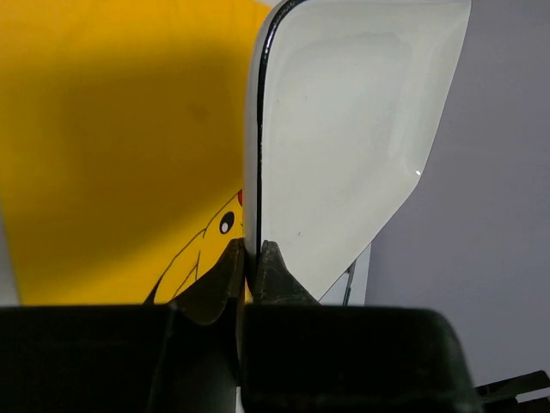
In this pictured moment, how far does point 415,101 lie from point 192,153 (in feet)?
0.693

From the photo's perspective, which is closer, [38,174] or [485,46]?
[38,174]

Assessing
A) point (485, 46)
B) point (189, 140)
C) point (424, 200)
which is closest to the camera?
point (189, 140)

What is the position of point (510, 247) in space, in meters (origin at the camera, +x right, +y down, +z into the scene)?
(0.545, 0.085, 0.753)

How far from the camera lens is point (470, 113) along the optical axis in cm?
73.9

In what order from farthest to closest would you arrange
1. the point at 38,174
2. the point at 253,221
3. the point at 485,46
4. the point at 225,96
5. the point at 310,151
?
1. the point at 485,46
2. the point at 225,96
3. the point at 38,174
4. the point at 310,151
5. the point at 253,221

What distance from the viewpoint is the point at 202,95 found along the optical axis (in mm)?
339

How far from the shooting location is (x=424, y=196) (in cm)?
83.3

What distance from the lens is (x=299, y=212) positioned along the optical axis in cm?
18.0

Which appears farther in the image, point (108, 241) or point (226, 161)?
point (226, 161)

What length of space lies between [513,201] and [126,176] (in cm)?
79.3

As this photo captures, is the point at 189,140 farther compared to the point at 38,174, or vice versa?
the point at 189,140

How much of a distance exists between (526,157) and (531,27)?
25.0 centimetres

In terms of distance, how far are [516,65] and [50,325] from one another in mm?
881

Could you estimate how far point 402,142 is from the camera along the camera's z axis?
11.27 inches

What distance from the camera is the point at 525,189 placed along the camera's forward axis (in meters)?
0.713

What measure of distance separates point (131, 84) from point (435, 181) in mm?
743

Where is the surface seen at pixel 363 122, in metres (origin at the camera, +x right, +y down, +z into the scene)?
(0.060, -0.055, 0.213)

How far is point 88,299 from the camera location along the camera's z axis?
279 millimetres

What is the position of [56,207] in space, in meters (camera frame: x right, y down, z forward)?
(-0.157, -0.001, 0.247)

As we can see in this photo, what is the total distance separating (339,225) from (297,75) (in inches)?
4.35

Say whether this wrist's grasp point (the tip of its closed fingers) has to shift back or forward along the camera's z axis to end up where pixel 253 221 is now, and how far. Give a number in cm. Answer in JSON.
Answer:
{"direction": "back", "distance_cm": 2.9}

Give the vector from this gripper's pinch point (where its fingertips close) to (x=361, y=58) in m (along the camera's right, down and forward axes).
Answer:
(0.057, -0.101, 0.037)

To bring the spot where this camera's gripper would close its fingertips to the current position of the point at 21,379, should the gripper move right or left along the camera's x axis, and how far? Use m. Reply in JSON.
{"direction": "left", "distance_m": 0.017}

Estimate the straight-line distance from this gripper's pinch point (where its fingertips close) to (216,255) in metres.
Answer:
0.259

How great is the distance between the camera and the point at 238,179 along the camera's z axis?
40.7 centimetres

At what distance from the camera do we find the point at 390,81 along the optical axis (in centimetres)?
22.7
